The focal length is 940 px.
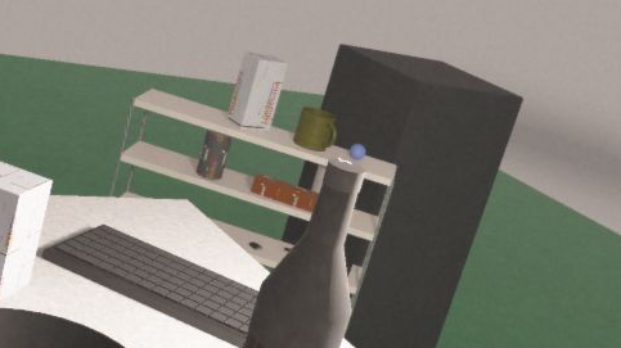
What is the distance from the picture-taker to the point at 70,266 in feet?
3.596

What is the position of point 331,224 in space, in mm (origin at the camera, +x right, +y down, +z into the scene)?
(16, 38, 720)

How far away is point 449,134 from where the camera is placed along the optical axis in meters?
2.711

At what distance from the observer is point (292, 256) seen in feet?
2.411

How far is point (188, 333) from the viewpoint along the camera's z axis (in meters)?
1.040

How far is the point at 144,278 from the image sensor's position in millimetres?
1103

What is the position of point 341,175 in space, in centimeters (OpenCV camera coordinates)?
(2.3, 0.1, 71.0)

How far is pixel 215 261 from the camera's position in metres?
1.247

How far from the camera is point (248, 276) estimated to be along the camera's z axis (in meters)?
1.231

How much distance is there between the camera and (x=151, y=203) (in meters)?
1.379

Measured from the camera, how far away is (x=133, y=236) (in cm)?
121.0
